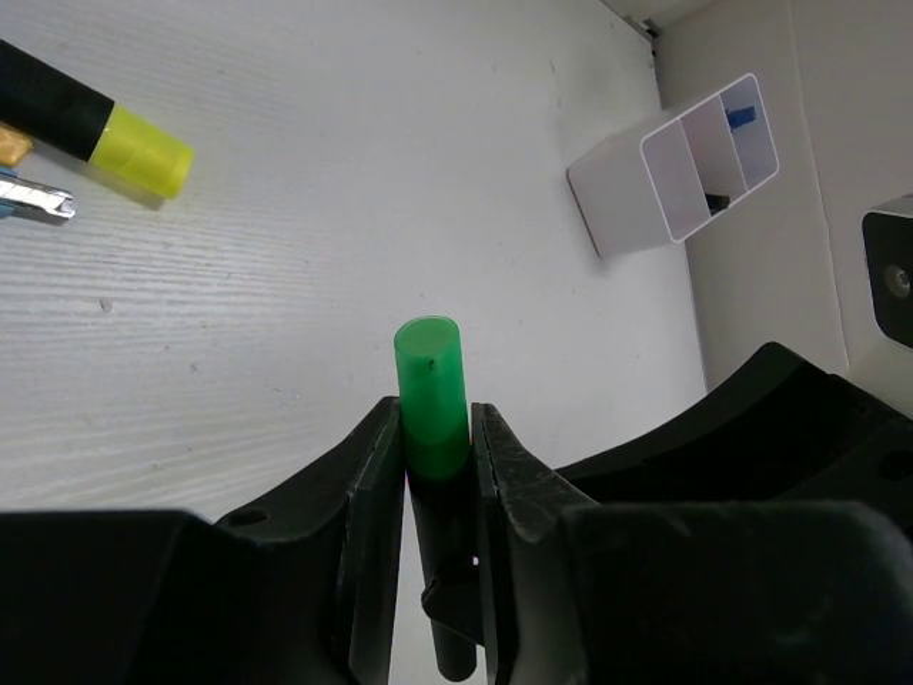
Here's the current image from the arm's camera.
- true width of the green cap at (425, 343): 14 mm
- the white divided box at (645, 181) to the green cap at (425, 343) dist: 396 mm
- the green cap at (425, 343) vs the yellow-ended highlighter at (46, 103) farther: the yellow-ended highlighter
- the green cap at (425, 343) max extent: 38 mm
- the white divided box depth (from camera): 458 mm
